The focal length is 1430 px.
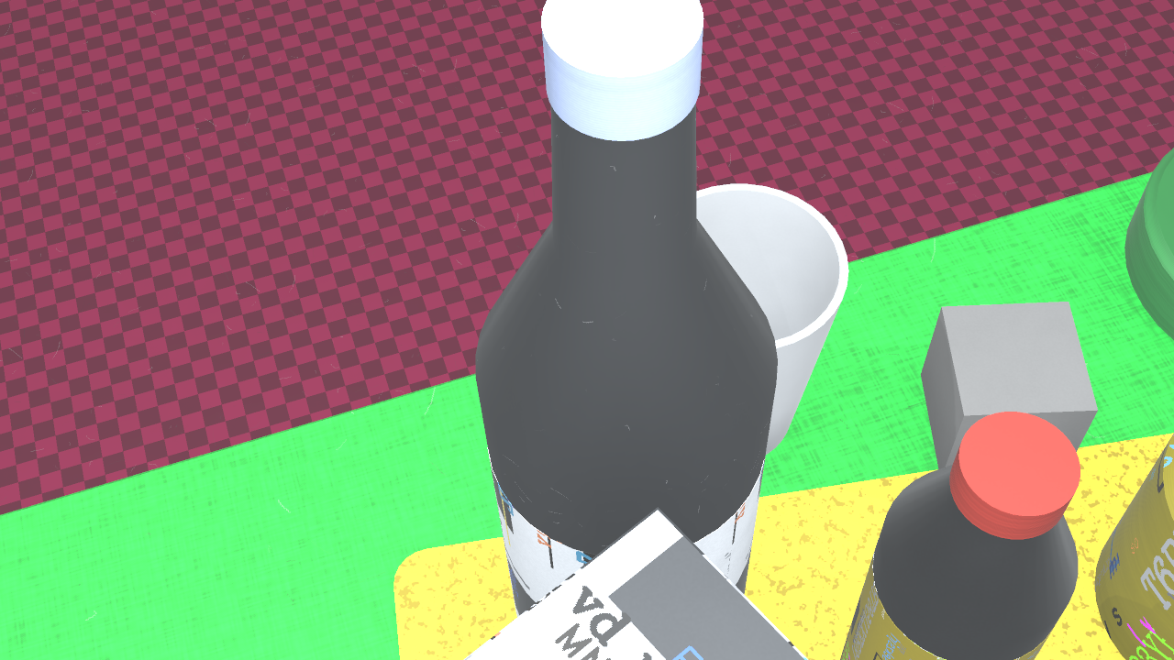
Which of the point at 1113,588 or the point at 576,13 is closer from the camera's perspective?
the point at 576,13

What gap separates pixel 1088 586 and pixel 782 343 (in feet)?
0.510

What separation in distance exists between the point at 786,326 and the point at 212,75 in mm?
1478

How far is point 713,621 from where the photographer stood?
0.286m

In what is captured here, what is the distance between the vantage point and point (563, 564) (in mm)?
380

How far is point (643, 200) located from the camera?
11.22 inches

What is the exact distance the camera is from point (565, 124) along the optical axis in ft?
0.902

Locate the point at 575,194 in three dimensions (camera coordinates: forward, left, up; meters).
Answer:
(0.289, 0.002, 0.027)

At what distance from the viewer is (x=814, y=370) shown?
0.578m

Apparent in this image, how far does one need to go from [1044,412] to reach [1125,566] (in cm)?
6.0

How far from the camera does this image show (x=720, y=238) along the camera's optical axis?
526mm

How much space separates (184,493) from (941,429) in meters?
0.292

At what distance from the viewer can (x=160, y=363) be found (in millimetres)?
1618

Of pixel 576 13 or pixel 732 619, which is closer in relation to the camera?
pixel 576 13

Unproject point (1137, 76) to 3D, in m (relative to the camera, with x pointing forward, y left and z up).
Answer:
(1.823, -0.703, 0.324)

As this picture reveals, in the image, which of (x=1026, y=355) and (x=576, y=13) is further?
(x=1026, y=355)

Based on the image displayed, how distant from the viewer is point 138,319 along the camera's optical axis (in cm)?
165.3
